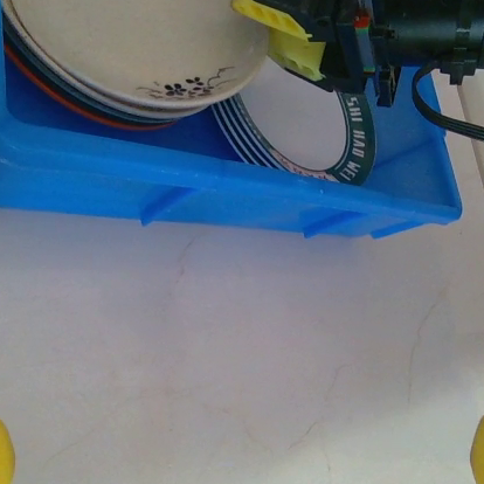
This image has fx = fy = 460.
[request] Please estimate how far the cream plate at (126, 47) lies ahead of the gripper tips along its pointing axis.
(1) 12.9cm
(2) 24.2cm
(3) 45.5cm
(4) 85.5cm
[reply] (2)
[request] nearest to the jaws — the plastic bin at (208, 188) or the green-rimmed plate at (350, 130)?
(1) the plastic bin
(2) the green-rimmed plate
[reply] (1)
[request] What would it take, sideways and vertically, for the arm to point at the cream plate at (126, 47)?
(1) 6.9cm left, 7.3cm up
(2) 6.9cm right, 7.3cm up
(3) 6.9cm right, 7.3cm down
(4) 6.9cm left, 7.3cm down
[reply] (1)
